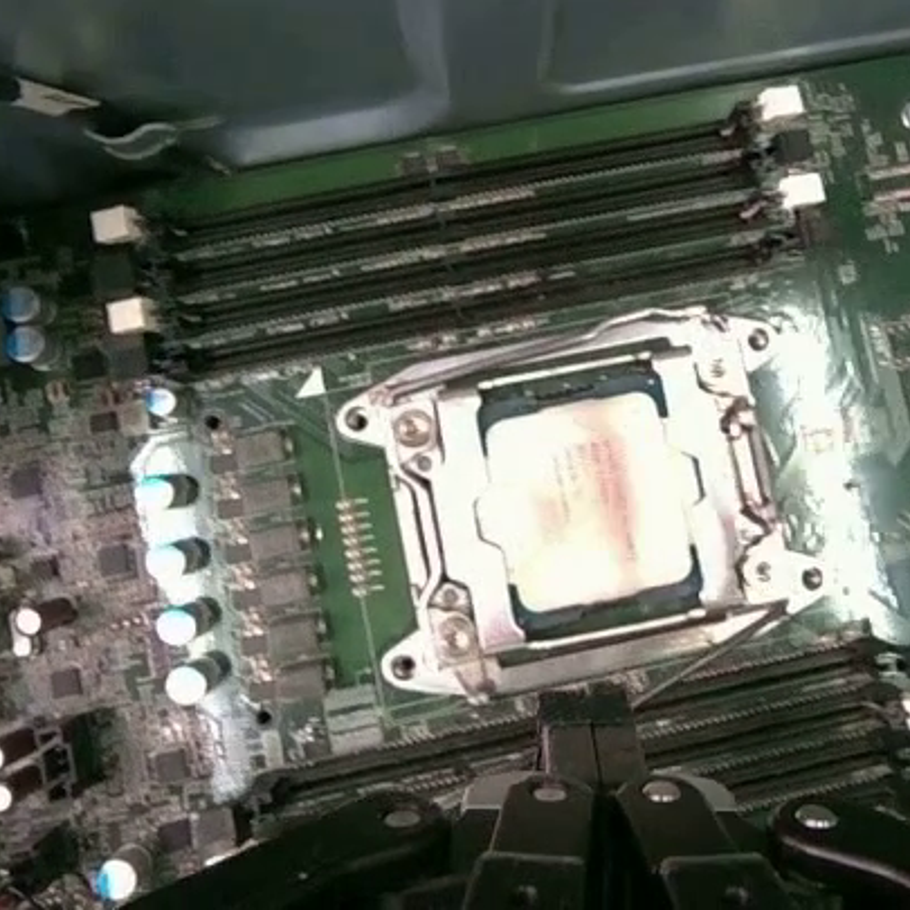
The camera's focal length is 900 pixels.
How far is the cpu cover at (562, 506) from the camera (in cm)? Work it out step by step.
Real size ≈ 8.4 cm
Edge pixels: (403, 544), (770, 458)
Size in the image = √((770 − 403)² + (544 − 458)²) = 377 px
Distance = focal length × real size / size in the image = 900 × 8.4 / 377 = 20.1 cm
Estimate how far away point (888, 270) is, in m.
0.21
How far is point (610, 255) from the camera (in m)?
0.21
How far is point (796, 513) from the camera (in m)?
0.20
